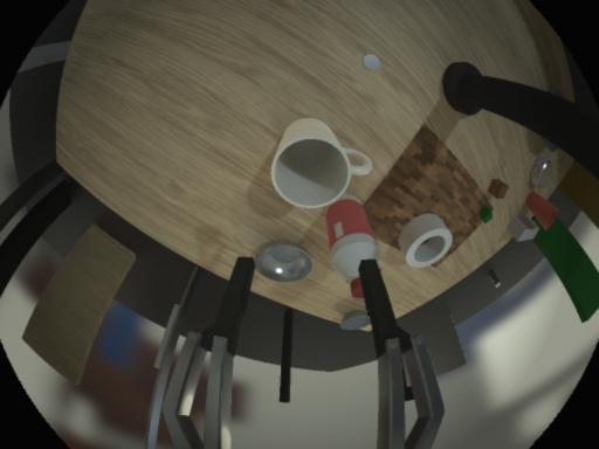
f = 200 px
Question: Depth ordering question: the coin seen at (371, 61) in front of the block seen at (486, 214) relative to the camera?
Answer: Yes

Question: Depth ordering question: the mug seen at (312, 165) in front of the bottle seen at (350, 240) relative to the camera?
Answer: No

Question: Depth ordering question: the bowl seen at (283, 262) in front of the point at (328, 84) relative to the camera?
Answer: No

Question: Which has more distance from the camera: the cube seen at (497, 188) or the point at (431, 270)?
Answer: point at (431, 270)

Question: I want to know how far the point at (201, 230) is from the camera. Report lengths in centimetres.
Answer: 38.5

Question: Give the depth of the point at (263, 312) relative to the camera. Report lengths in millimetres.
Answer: 2113

